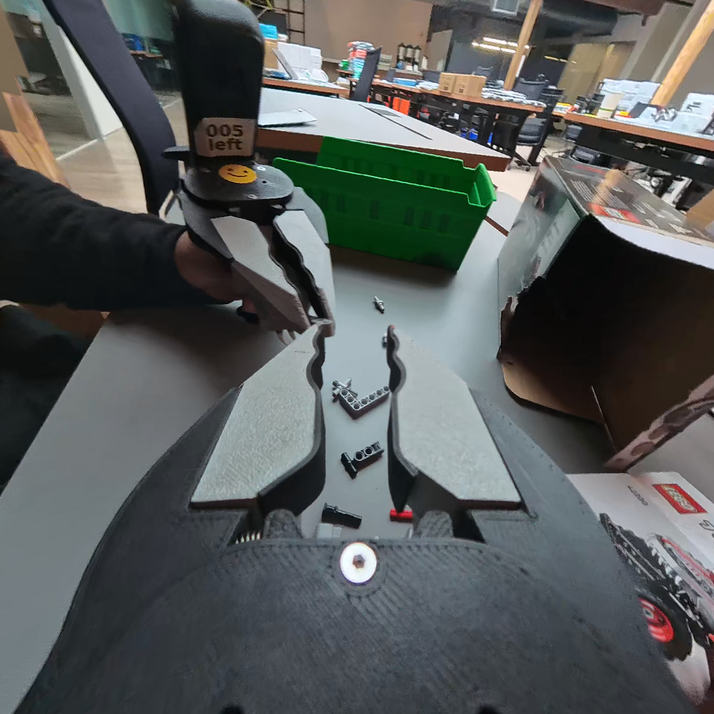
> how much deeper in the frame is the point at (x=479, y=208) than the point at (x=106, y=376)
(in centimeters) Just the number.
12.8
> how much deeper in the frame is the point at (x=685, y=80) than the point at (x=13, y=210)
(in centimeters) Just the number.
429.6
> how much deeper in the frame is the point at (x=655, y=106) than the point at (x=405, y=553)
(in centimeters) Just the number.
316.9
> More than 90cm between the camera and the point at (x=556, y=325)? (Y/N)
N
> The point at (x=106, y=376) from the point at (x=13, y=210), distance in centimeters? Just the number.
16.8
